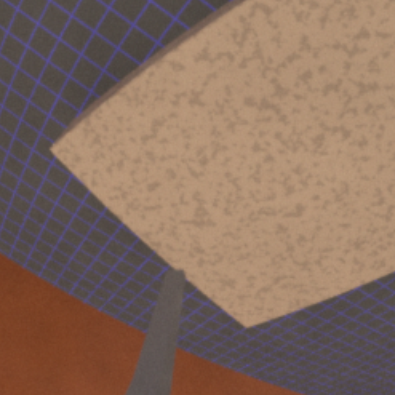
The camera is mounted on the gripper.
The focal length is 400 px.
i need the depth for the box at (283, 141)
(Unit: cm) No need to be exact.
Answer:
16cm
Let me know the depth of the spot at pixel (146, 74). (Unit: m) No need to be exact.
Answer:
0.15m
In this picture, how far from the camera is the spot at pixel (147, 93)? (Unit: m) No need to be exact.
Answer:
0.16m
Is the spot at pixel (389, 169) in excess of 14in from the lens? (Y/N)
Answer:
N
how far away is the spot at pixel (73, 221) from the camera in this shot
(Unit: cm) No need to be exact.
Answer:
26cm
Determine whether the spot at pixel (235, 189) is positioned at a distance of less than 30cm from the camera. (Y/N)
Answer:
Y
